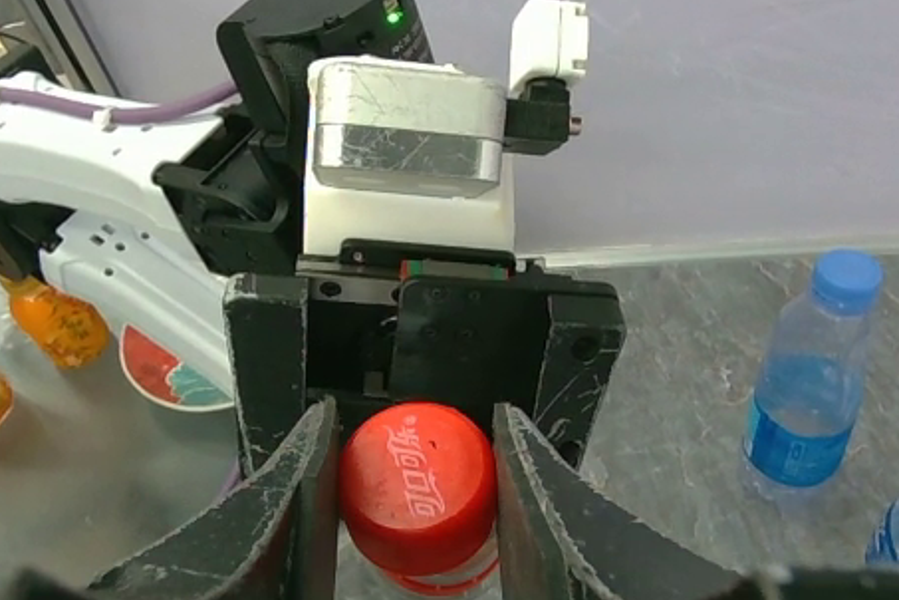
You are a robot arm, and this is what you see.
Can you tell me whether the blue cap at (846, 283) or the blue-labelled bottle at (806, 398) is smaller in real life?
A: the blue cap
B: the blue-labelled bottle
A: the blue cap
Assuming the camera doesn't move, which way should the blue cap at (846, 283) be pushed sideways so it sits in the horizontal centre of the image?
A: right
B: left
B: left
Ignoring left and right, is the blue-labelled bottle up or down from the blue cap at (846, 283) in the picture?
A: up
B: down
B: down
